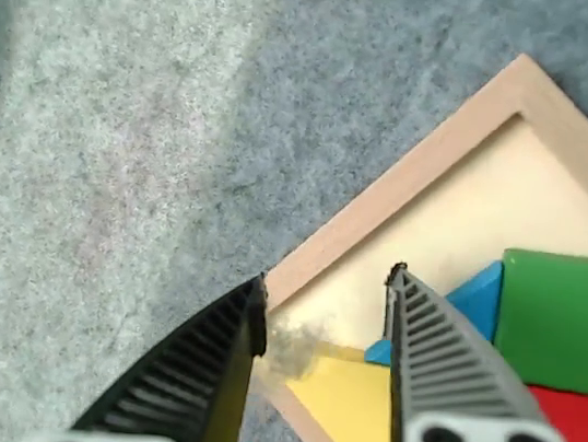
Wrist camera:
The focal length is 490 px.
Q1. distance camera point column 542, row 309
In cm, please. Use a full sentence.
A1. In this image, the depth of point column 542, row 309 is roughly 12.9 centimeters.

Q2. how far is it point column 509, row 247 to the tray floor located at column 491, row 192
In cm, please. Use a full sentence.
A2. The distance of point column 509, row 247 from the tray floor located at column 491, row 192 is about 1.6 centimeters.

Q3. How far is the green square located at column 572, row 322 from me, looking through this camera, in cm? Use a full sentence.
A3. The camera sees the green square located at column 572, row 322 at a depth of 12.8 centimeters.

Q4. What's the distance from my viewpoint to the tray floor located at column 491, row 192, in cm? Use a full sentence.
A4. From the lens, the tray floor located at column 491, row 192 is about 13.3 centimeters away.

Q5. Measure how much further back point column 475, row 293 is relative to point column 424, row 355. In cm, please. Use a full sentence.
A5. Compared with point column 424, row 355, point column 475, row 293 is farther from the lens by 3.7 centimeters.

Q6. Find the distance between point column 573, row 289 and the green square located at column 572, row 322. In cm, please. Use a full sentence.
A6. As the crow flies, point column 573, row 289 to the green square located at column 572, row 322 is 0.9 centimeters.

